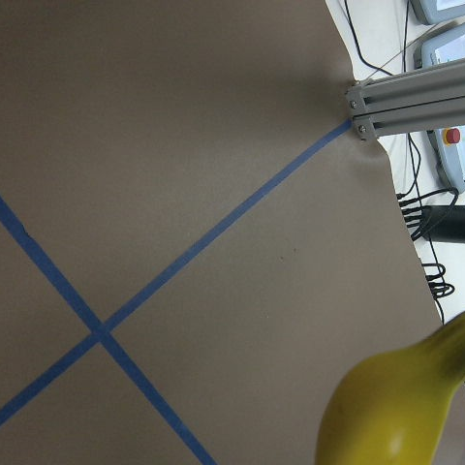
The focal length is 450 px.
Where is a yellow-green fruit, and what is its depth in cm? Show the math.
Pixel: (385, 416)
Edges: (368, 358), (446, 414)
Apparent size = sqrt((446 - 368)^2 + (414 - 358)^2) = 96 px
True size: about 2.8 cm
Depth = focal length * true size / apparent size = 450 * 2.8 / 96 = 13.1 cm
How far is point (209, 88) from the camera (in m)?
0.418
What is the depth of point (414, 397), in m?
0.131
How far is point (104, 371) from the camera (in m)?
0.365
